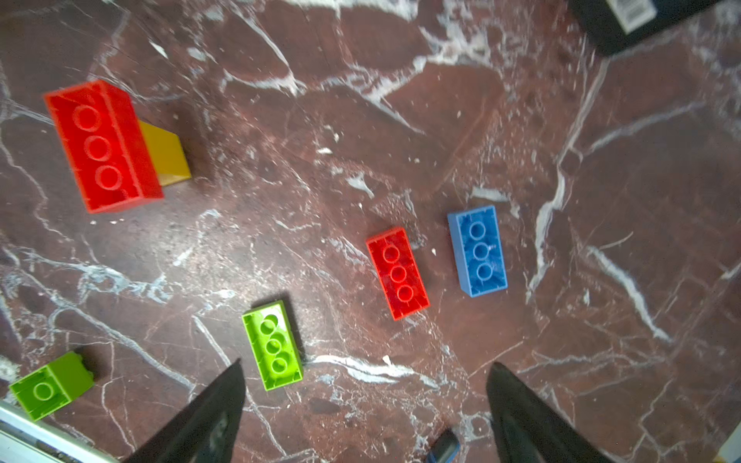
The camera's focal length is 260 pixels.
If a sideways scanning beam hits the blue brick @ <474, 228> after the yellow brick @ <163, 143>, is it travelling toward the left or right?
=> right
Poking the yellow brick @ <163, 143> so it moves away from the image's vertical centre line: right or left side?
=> right
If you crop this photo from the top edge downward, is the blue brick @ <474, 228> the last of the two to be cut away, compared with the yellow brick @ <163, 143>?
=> yes
